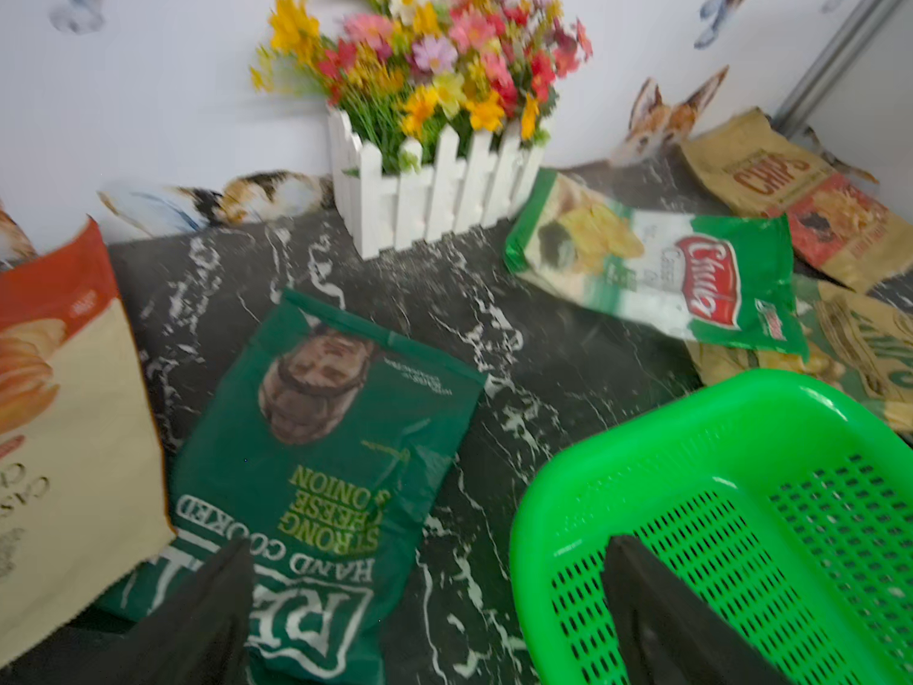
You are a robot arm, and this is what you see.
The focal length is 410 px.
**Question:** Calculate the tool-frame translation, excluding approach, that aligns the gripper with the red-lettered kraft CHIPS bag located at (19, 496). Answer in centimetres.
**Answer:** 26 cm to the left; 11 cm down

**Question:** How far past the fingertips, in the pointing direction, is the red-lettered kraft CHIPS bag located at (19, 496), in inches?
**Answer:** 5 in

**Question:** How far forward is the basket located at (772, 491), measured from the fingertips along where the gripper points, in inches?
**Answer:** 6 in

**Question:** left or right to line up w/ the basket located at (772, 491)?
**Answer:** right

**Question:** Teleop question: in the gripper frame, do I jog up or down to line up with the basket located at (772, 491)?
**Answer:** down

